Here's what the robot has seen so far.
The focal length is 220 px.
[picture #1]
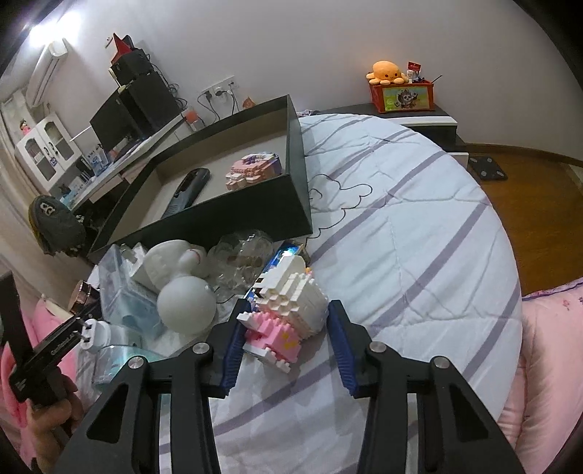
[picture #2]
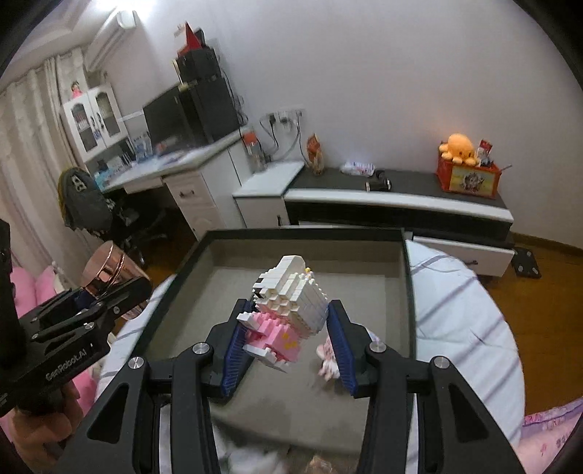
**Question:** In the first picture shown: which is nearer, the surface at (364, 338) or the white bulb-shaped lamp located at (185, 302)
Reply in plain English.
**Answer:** Looking at the surface at (364, 338) and the white bulb-shaped lamp located at (185, 302), the camera sits closer to the surface at (364, 338).

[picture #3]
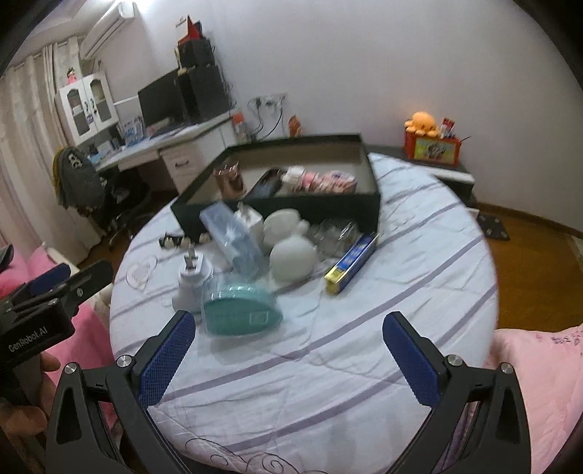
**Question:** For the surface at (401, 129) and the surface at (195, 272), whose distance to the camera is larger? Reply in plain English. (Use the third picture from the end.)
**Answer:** Given the surface at (401, 129) and the surface at (195, 272), the farther one from the lens is the surface at (401, 129).

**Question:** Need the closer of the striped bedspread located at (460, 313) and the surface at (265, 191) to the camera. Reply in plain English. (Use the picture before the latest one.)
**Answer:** Of the striped bedspread located at (460, 313) and the surface at (265, 191), the shallower in depth is the striped bedspread located at (460, 313).

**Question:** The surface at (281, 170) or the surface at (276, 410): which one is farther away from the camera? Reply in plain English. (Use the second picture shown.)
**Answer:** In terms of distance to the camera, between the surface at (281, 170) and the surface at (276, 410) the larger belongs to the surface at (281, 170).

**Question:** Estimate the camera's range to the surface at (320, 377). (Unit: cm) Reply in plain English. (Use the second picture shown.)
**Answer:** The distance between the lens and the surface at (320, 377) is 19.3 centimeters.

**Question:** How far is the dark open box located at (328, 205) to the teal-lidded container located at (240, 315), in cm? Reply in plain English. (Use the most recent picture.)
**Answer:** Measured in 3D, the distance from the dark open box located at (328, 205) to the teal-lidded container located at (240, 315) is 14.7 centimeters.

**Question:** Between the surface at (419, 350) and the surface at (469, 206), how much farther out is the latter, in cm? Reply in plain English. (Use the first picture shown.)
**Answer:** Along the viewing axis, the surface at (469, 206) lies beyond the surface at (419, 350) by 3.7 centimeters.

